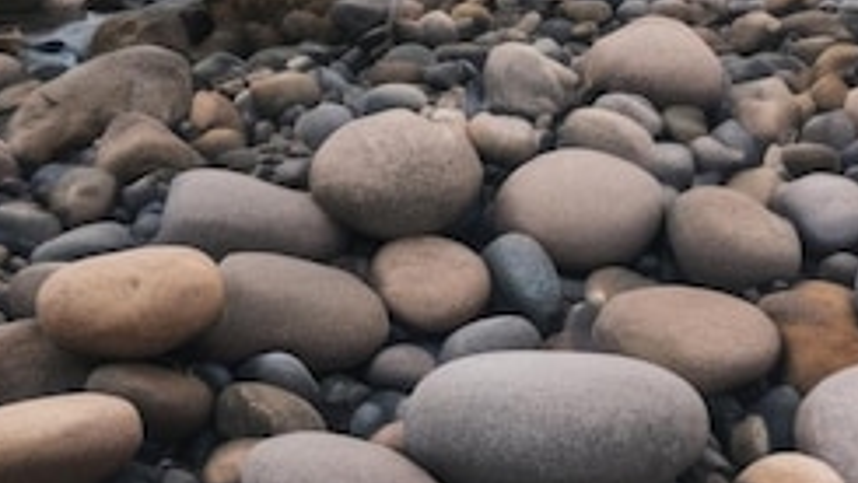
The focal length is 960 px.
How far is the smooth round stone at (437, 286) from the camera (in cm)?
279.1
